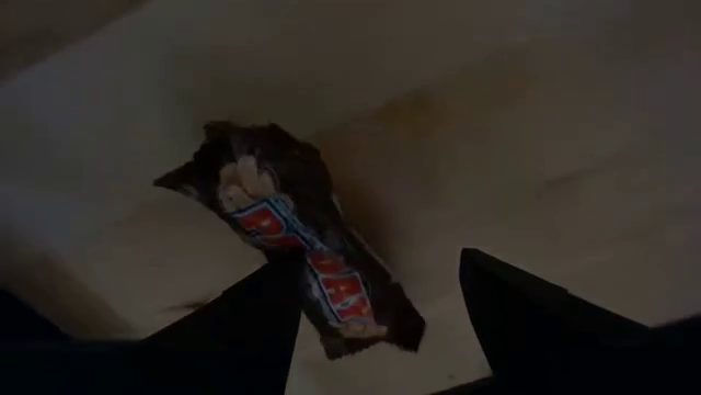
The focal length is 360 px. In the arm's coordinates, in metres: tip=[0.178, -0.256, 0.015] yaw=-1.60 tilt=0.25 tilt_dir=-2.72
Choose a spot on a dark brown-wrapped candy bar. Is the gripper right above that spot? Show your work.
Dark brown-wrapped candy bar: at (301, 247)
Spot straight below the gripper: (385, 262)
Offset right in the image ~ -0.025 m
Offset up in the image ~ 0.011 m
Image right, in the arm's axes = (cos(yaw), sin(yaw)) = (cos(-1.60), sin(-1.60)) = (-0.029, -1.000)
Image up, in the arm's axes = (-sin(yaw), cos(yaw)) = (1.000, -0.029)
Move = offset right * image right + offset up * image up = -0.025 * (-0.029, -1.000) + 0.011 * (1.000, -0.029) = (0.012, 0.025) m
New position = tip + move = (0.178, -0.256) + (0.012, 0.025) = (0.190, -0.231) m
Length of the move = sqrt(0.012**2 + 0.025**2) = 0.028 m
Lined up (within 0.02 m)? 0.028 >= 0.02, so no
